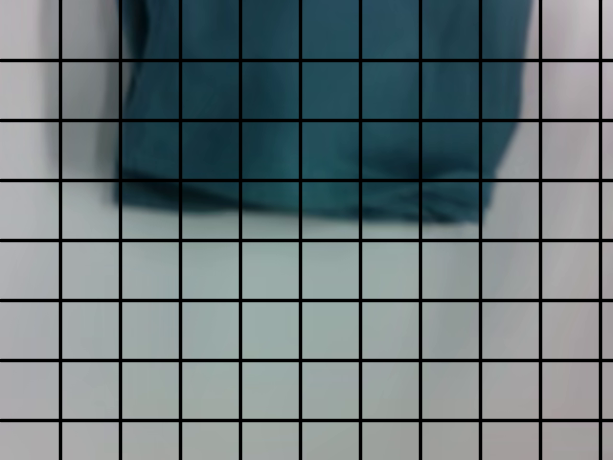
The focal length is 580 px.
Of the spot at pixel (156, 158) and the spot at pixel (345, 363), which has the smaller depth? the spot at pixel (156, 158)
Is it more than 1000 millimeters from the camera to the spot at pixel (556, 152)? no
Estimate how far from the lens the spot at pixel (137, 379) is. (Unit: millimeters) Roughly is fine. 318 millimeters
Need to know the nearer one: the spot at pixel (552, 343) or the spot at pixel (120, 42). the spot at pixel (120, 42)
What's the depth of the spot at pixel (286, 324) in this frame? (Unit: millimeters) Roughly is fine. 376 millimeters
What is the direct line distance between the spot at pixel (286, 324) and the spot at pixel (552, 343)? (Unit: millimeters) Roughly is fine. 359 millimeters
